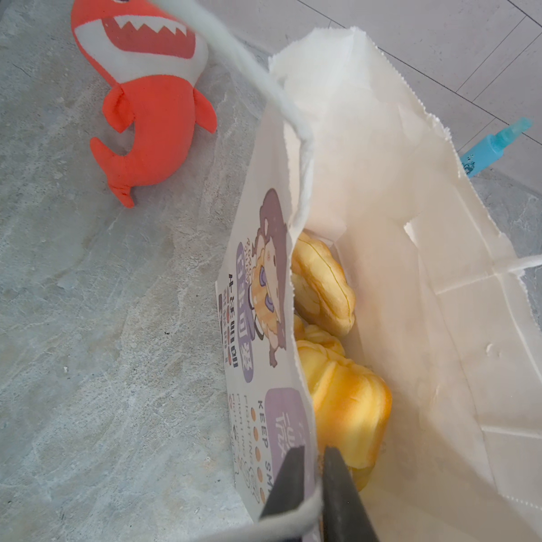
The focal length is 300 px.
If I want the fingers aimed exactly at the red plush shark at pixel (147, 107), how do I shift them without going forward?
0.166 m left, then 0.101 m up.

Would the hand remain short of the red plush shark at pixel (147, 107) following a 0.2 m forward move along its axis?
Yes.

